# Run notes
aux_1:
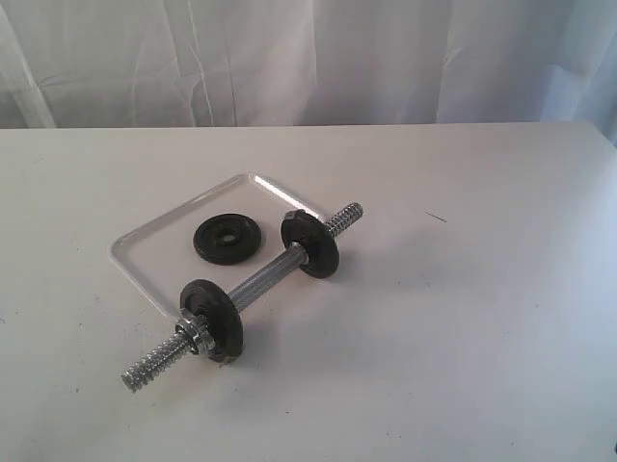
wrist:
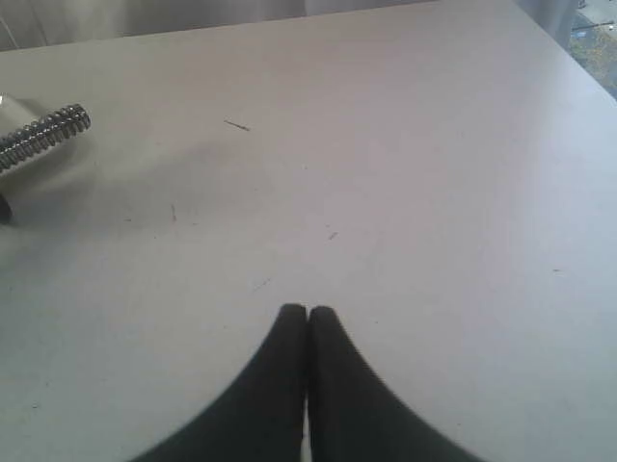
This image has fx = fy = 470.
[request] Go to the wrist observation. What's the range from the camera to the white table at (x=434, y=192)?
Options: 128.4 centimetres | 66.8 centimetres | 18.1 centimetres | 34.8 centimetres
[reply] 34.8 centimetres
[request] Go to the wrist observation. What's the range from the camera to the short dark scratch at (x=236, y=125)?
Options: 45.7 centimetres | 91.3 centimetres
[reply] 45.7 centimetres
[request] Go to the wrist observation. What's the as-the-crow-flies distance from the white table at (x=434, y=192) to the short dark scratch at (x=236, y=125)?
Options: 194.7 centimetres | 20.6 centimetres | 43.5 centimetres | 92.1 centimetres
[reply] 20.6 centimetres
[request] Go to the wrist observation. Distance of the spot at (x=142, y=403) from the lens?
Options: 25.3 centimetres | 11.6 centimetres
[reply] 25.3 centimetres
